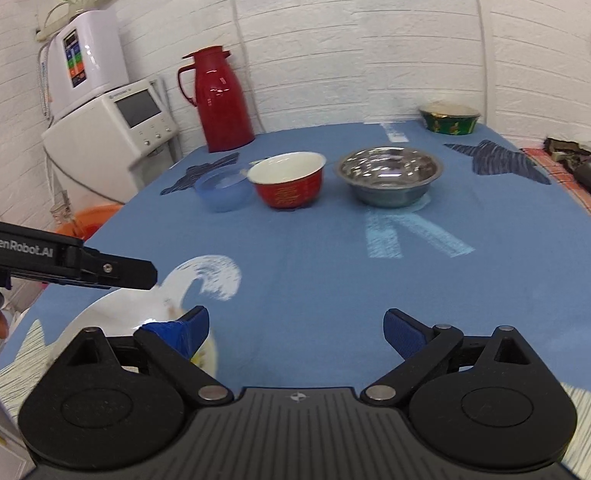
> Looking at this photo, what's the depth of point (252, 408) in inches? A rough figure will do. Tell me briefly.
The distance from the camera to point (252, 408) is 2 inches.
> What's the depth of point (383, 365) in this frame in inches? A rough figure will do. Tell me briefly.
The distance between the lens and point (383, 365) is 8 inches.
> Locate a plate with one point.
(119, 316)
